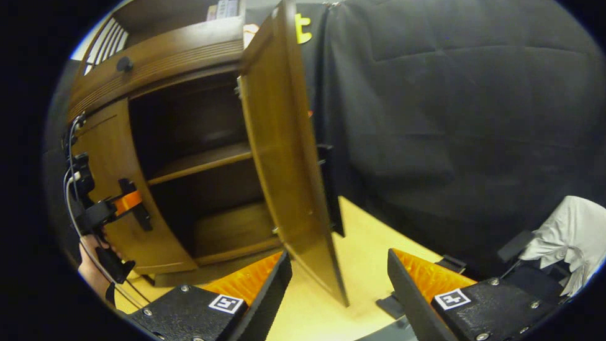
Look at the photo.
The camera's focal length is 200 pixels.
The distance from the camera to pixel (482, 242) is 48.3 centimeters.
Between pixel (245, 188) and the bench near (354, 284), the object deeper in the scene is pixel (245, 188).
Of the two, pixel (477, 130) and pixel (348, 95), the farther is pixel (348, 95).
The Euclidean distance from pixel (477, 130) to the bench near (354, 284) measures 66.5 centimeters.
